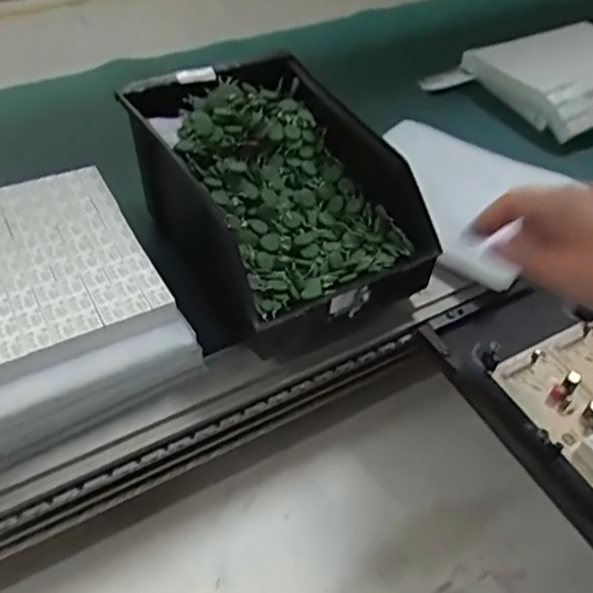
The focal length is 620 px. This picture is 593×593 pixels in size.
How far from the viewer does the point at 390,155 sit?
1.464 ft

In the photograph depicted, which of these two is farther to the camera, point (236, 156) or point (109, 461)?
point (236, 156)

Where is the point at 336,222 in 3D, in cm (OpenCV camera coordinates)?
(3.1, -5.6, 47.3)

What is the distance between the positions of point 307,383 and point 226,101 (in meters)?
0.225

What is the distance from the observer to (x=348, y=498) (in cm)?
49.6

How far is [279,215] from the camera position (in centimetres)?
47.3

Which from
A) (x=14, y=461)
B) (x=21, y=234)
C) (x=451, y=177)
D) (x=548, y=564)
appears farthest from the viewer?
(x=451, y=177)

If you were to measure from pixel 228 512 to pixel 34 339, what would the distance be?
0.204 metres

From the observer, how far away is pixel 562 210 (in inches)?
14.66

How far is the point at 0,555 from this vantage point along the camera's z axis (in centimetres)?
39.5

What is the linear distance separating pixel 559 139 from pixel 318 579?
19.84 inches

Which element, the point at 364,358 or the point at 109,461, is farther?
the point at 364,358

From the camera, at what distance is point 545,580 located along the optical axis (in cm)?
47.3

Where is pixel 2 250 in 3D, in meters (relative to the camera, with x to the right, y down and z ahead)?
(-0.201, -0.031, 0.426)

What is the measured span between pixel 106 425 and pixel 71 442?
0.078ft

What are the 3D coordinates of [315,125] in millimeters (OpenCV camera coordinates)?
(15, -137, 498)

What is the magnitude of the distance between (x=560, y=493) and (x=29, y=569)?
14.67 inches

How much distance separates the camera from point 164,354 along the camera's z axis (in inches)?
15.82

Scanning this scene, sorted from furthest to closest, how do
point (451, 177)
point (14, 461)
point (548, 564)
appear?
point (451, 177), point (548, 564), point (14, 461)

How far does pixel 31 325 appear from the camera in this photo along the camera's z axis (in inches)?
14.99

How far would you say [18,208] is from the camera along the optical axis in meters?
0.456

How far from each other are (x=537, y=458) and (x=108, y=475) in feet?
0.921
